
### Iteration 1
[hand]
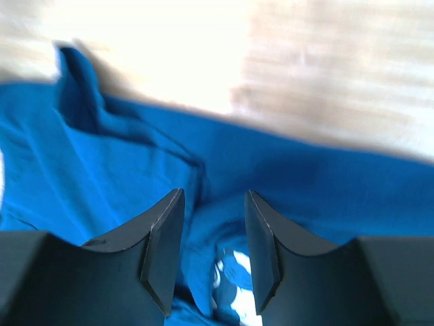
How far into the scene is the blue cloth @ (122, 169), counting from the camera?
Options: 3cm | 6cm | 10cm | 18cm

18cm

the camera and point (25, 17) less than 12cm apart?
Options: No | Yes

No

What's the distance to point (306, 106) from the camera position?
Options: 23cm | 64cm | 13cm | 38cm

13cm

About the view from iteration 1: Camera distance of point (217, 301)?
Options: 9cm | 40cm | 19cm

19cm

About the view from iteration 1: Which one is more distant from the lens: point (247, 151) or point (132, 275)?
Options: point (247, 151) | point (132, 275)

point (247, 151)


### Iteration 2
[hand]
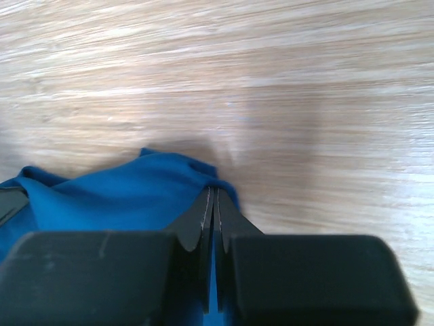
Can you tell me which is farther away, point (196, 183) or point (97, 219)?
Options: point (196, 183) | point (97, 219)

point (97, 219)

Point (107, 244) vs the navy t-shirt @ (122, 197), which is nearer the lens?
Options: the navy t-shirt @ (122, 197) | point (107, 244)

point (107, 244)


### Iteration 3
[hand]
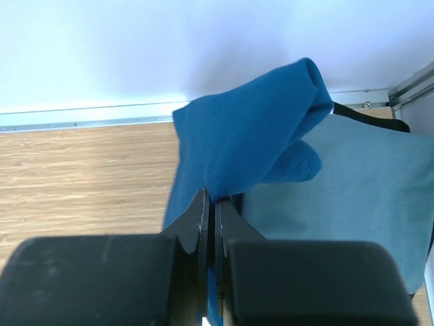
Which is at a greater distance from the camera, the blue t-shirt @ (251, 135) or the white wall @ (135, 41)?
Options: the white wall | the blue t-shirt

the white wall

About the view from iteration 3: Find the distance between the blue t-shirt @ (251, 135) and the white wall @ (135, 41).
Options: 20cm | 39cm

20cm

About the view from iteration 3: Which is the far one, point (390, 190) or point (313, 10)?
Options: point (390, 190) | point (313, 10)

point (390, 190)

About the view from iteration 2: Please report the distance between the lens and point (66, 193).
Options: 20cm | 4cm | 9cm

20cm

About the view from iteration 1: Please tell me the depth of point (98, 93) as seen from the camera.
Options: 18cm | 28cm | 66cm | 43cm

18cm

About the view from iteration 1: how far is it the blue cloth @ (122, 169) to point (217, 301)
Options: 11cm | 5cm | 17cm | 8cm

11cm

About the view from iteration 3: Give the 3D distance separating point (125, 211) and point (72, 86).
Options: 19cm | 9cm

19cm

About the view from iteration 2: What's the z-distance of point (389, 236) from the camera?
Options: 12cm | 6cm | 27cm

12cm

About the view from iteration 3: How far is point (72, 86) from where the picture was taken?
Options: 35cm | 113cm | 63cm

35cm

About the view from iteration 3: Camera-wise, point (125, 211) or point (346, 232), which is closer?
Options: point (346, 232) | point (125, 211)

point (346, 232)

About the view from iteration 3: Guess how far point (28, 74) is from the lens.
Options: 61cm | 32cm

32cm

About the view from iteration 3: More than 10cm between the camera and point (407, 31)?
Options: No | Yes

Yes

